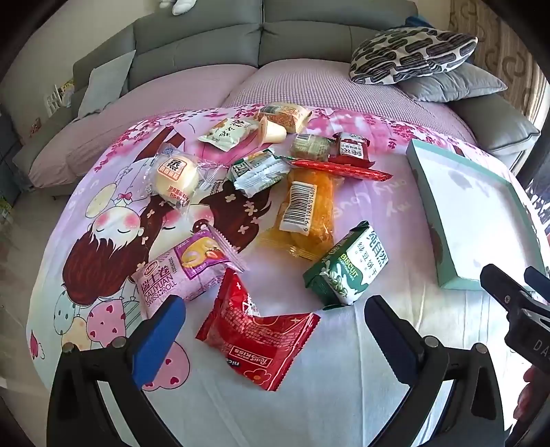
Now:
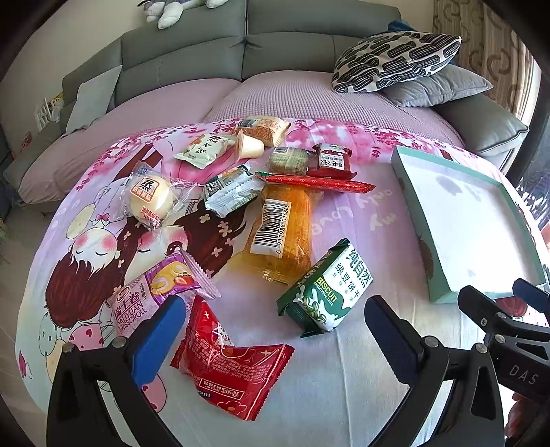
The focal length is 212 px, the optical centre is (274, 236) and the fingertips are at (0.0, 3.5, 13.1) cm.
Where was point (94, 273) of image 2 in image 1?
[115, 250]
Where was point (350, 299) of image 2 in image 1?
[369, 276]
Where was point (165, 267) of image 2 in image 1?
[196, 242]
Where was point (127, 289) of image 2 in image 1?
[155, 263]
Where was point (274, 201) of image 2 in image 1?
[301, 184]
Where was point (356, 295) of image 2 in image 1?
[373, 273]
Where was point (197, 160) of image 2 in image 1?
[221, 142]
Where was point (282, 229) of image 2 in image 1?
[309, 209]
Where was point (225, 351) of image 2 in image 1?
[256, 320]
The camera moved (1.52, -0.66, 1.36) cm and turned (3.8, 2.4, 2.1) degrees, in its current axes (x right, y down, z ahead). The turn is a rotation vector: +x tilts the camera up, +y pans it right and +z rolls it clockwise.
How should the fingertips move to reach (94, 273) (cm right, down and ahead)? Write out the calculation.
Same point in image 1: (115, 250)
Lens distortion: too large to triangulate
Depth by eye ≈ 18.4 cm
Right of the camera ≈ -21.8 cm
Down from the camera ≈ 4.4 cm
From the fingertips = (right, down, depth) − fingertips = (-21.8, 4.4, 18.4) − (0.0, 3.5, 13.1) = (-21.8, 0.9, 5.3) cm
Between the fingers? no
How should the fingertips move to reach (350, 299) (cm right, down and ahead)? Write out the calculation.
Same point in image 1: (369, 276)
Lens distortion: too large to triangulate
Depth by eye ≈ 14.6 cm
Right of the camera ≈ 5.7 cm
Down from the camera ≈ 4.7 cm
From the fingertips = (right, down, depth) − fingertips = (5.7, 4.7, 14.6) − (0.0, 3.5, 13.1) = (5.7, 1.2, 1.5) cm
Between the fingers? no
